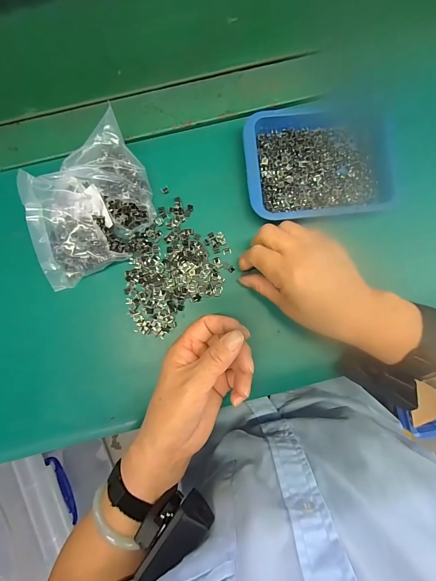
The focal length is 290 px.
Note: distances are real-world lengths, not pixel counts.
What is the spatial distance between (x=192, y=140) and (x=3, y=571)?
3.142 ft

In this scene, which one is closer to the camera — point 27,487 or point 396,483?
point 396,483

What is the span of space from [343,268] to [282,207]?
0.10m

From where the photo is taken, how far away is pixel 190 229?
31.1cm

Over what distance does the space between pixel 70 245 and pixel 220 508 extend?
269 millimetres

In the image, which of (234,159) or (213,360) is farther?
(234,159)

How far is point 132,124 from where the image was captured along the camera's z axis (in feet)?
1.04

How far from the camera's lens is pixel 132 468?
237mm

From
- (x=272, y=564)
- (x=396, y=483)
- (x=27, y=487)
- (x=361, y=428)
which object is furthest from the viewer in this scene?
(x=27, y=487)

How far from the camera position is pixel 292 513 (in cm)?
20.6

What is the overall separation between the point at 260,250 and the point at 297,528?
20.7 cm

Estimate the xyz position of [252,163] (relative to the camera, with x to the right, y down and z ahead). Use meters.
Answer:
(0.036, -0.131, 0.298)

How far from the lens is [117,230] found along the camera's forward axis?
29.9cm

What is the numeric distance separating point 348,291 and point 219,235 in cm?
14.1

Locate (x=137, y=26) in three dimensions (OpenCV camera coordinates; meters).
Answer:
(-0.101, -0.335, 0.365)

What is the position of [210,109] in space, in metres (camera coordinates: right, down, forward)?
(-0.008, -0.203, 0.322)

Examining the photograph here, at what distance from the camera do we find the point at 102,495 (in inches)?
10.02

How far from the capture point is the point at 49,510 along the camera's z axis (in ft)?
2.10

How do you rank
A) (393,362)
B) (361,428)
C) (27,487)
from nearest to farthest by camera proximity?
(393,362), (361,428), (27,487)

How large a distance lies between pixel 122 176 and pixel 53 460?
0.72 metres

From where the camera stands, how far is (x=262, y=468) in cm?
25.7

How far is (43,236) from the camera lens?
0.891 ft

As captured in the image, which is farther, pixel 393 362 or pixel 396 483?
pixel 393 362
